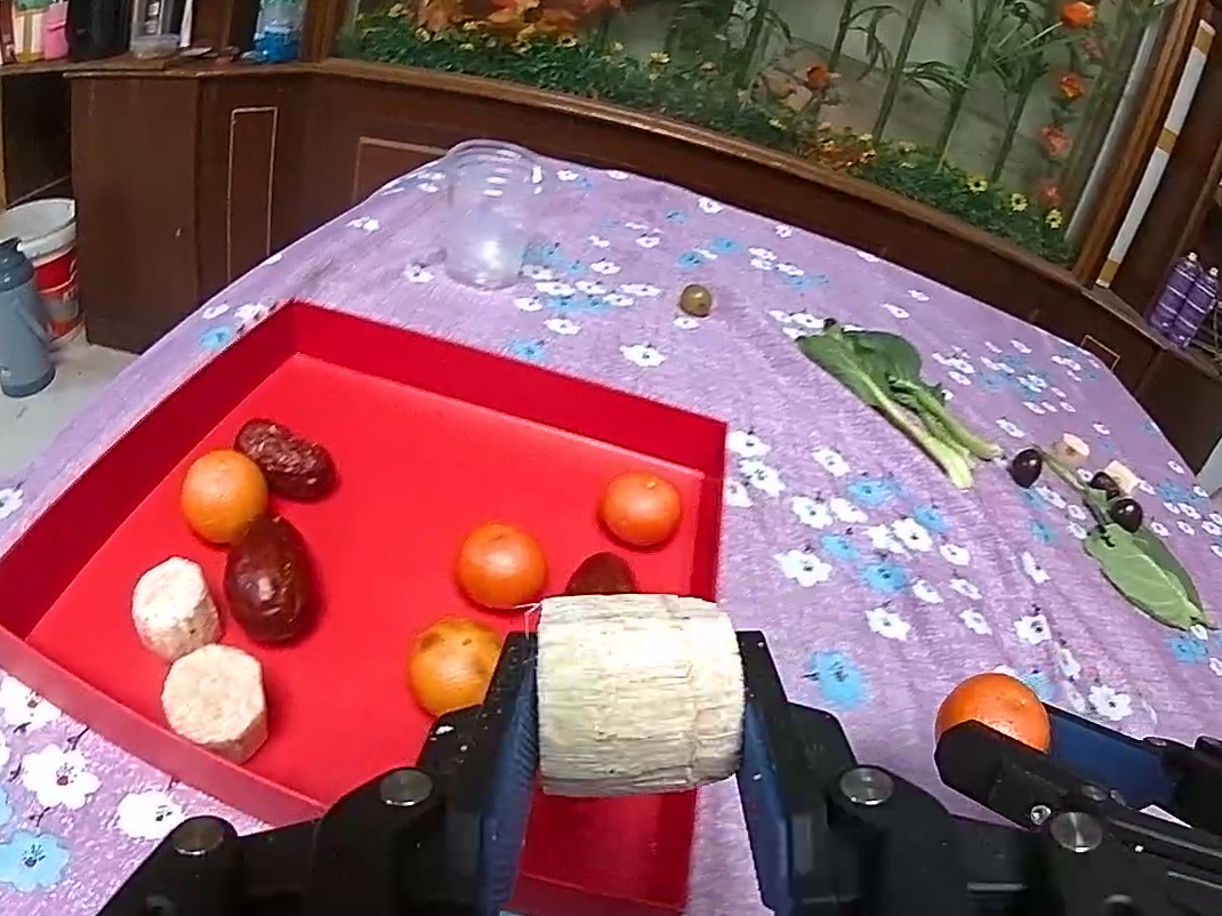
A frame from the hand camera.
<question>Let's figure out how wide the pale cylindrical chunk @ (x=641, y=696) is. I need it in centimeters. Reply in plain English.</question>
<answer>Looks like 3.0 cm.</answer>
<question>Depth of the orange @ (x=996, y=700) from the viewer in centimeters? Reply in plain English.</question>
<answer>Roughly 16.3 cm from the viewpoint.</answer>
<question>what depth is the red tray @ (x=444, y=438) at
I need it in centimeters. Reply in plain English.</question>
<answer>Roughly 32.0 cm.</answer>
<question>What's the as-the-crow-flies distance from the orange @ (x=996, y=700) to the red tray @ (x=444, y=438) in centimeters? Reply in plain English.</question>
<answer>~25.5 cm</answer>
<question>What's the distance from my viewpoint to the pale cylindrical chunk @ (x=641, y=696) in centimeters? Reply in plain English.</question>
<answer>The pale cylindrical chunk @ (x=641, y=696) sits about 9.7 cm away.</answer>
